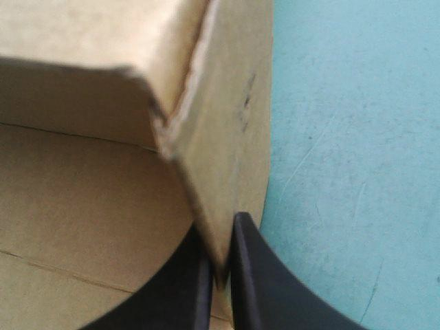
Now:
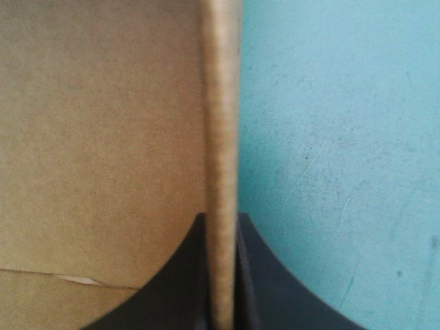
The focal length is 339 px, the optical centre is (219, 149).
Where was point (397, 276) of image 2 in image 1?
[436, 283]
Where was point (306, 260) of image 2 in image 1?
[312, 262]
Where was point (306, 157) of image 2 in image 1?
[310, 137]
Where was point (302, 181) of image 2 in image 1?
[305, 164]
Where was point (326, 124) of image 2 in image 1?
[333, 101]
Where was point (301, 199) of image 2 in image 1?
[304, 184]
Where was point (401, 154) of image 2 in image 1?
[427, 132]
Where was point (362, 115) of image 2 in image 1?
[376, 91]
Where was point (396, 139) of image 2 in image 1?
[419, 116]
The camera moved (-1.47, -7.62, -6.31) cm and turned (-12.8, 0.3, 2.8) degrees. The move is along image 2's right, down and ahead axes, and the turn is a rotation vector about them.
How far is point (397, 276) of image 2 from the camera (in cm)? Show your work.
Same point in image 1: (436, 283)
Lens distortion: small
Corrected for the turn = (436, 283) rotated by (12.8, -0.3, -2.8) degrees = (426, 191)
Disparity in y = 191 - 276 = -85 px
Pixels from centre = 191 - 149 = 42 px
Depth = (focal length * move down - pixels from centre * move ahead) / disparity = (339 * (-7.62) - 42 * (-6.31)) / (-85) = (-2583.18 - (-265.02)) / (-85) = -2318.16 / (-85) = 27.3 cm
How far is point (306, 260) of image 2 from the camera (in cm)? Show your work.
Same point in image 1: (312, 262)
Lens distortion: small
Corrected for the turn = (312, 262) rotated by (12.8, -0.3, -2.8) degrees = (309, 178)
Disparity in y = 178 - 260 = -82 px
Pixels from centre = 178 - 149 = 29 px
Depth = (focal length * move down - pixels from centre * move ahead) / disparity = (339 * (-7.62) - 29 * (-6.31)) / (-82) = (-2583.18 - (-182.99)) / (-82) = -2400.19 / (-82) = 29.3 cm
